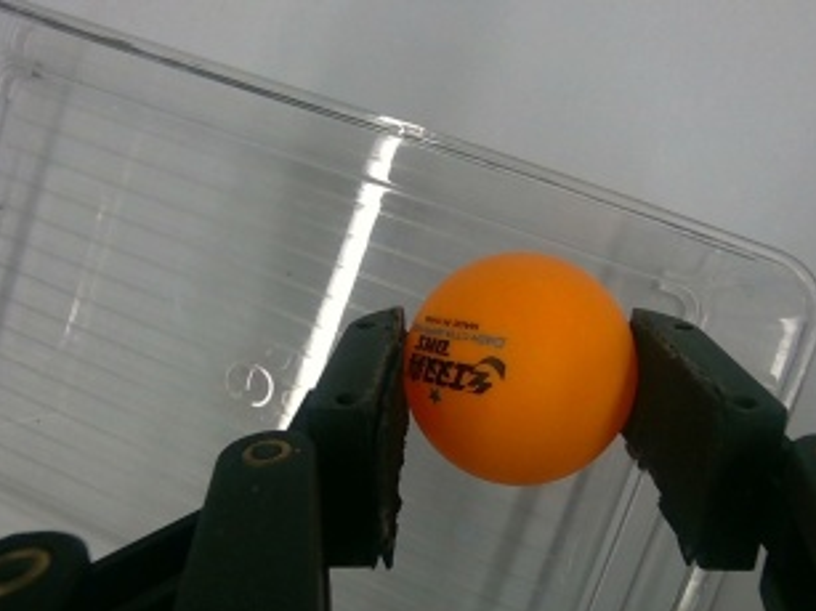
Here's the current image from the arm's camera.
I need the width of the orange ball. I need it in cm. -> 3.4
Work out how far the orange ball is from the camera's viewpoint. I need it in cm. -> 7.4
